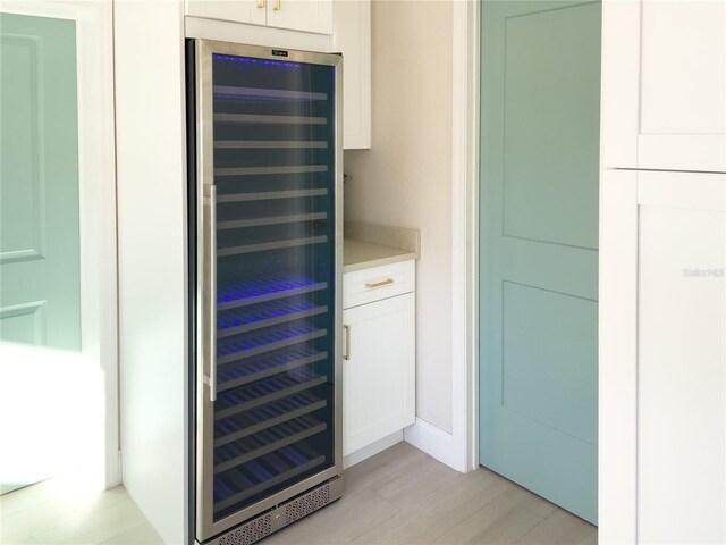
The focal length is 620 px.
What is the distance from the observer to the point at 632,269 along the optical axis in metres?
1.07

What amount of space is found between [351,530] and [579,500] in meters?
0.91

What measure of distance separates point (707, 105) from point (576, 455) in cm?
183

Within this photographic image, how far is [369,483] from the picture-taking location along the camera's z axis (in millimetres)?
2732

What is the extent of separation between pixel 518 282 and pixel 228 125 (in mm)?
1322

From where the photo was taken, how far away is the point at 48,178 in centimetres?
248

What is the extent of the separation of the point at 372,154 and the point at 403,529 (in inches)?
68.5

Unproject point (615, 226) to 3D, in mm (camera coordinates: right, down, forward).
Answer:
(443, -81, 1091)

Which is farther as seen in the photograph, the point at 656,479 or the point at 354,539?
the point at 354,539

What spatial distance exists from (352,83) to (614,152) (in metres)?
2.03

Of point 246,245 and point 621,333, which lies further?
point 246,245

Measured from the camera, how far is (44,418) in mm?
2629

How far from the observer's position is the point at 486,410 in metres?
2.81

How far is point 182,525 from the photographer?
85.4 inches

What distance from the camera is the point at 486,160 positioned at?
2.66 meters

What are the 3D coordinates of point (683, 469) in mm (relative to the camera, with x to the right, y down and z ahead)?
(537, 330, 1041)

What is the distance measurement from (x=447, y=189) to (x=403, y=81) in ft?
1.88

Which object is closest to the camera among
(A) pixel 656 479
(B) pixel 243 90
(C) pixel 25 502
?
(A) pixel 656 479

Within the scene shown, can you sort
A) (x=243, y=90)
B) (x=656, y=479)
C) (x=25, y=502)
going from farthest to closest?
(x=25, y=502)
(x=243, y=90)
(x=656, y=479)

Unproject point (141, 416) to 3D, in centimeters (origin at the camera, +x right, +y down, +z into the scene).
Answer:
(-87, 57, 245)

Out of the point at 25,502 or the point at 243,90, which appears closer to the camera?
the point at 243,90

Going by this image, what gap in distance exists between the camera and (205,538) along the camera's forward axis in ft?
7.14

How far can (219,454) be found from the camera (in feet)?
7.29
